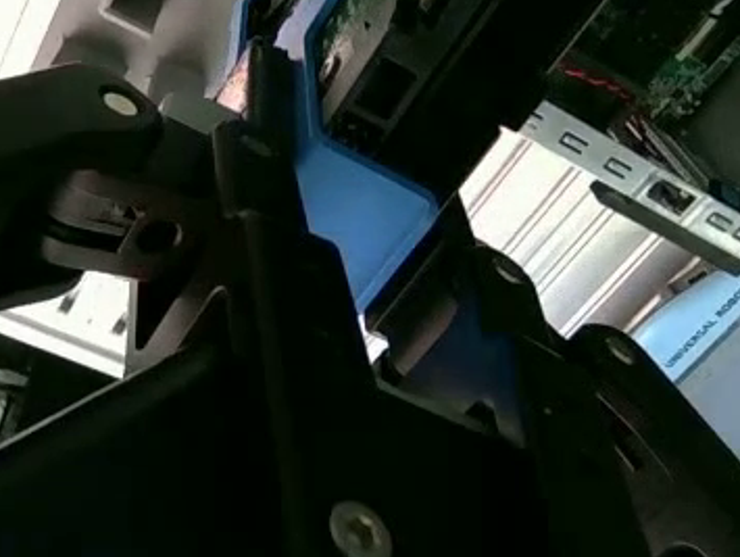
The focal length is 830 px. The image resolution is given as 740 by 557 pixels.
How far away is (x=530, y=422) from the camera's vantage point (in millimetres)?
94

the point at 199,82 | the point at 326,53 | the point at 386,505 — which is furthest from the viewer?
the point at 199,82

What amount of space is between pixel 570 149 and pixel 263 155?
0.739 feet

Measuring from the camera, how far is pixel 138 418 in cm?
7.4

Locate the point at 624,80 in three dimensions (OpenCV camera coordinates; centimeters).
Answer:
(9.6, -7.5, 31.8)

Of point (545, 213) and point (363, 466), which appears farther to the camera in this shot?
point (545, 213)

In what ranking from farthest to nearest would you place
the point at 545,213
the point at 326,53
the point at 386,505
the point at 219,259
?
the point at 545,213 → the point at 326,53 → the point at 219,259 → the point at 386,505

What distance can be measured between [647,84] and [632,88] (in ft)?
0.279

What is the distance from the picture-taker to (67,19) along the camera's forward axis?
425 millimetres

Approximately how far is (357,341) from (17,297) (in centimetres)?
4.3

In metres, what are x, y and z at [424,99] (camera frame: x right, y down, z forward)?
(0.008, -0.028, 0.126)

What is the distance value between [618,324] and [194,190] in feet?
1.764

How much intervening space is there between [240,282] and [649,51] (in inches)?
14.31

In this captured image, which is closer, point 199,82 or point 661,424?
point 661,424

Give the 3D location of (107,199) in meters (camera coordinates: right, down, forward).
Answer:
(-0.033, -0.010, 0.101)

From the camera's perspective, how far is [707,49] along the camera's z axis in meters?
0.465

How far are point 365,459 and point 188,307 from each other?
36 millimetres

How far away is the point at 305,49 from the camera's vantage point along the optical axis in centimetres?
15.2

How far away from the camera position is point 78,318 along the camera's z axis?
1.830 ft

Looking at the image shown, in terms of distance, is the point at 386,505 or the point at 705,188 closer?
the point at 386,505

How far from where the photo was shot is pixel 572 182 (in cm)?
53.3

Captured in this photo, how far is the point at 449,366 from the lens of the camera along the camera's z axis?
119 millimetres

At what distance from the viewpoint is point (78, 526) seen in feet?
0.207
